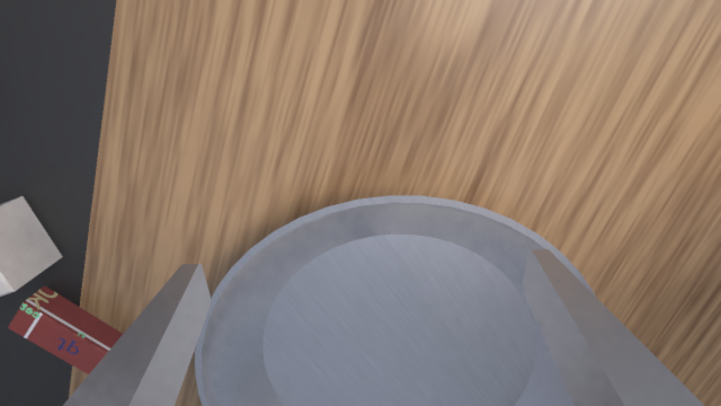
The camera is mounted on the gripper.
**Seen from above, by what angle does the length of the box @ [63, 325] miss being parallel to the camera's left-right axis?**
approximately 39°

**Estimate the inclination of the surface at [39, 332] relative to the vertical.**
approximately 90°

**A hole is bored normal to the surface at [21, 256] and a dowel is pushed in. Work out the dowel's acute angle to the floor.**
approximately 0°

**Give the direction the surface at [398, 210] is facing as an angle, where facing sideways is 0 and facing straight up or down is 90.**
approximately 46°

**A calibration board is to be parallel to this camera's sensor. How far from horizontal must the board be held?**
approximately 21°

